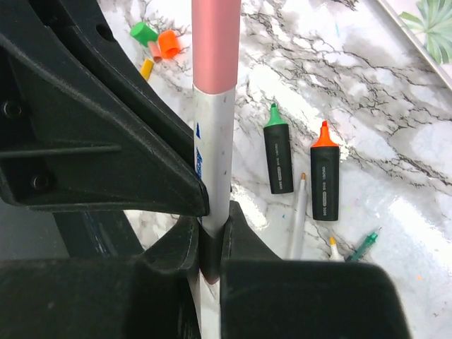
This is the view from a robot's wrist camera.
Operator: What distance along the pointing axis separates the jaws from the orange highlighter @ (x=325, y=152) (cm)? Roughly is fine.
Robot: 11
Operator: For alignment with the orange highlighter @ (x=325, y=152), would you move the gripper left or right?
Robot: right
